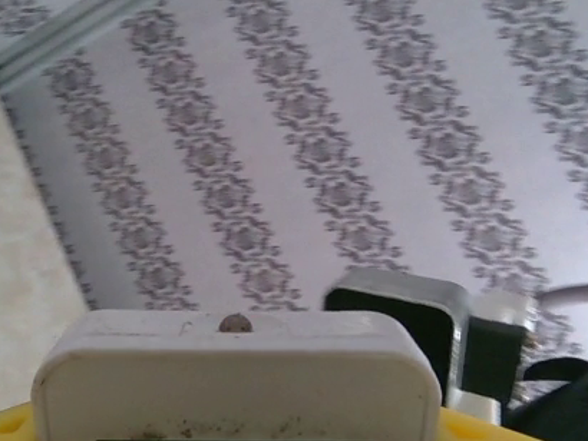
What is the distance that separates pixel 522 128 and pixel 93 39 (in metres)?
0.551

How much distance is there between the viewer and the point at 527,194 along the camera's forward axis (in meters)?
0.669

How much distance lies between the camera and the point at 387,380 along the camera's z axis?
73 mm

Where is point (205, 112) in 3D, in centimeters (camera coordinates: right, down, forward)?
(-11.4, -14.0, 72.3)

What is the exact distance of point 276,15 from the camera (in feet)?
2.308

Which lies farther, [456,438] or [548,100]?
[548,100]

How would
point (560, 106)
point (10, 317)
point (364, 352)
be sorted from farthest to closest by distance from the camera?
point (560, 106) > point (10, 317) > point (364, 352)

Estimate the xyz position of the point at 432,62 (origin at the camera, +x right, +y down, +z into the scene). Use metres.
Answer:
(0.159, -0.184, 0.679)

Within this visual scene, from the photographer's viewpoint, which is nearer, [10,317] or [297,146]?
[10,317]

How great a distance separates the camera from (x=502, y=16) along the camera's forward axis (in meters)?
0.665

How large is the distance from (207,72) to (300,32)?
12.7cm

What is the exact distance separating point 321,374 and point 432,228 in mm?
634

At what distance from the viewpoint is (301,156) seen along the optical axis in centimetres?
70.6

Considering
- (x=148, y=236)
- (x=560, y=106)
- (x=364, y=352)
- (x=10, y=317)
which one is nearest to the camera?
(x=364, y=352)

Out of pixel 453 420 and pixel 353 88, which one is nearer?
pixel 453 420

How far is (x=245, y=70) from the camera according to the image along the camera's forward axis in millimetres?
713

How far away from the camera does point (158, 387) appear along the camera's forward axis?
0.070m

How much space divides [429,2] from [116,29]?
397 millimetres

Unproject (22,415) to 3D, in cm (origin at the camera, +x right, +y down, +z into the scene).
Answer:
(-4.1, 2.9, 8.0)

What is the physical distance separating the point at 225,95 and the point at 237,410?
67.6 cm

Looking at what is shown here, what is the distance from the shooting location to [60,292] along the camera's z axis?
25.06 inches

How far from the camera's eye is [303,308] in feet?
2.335
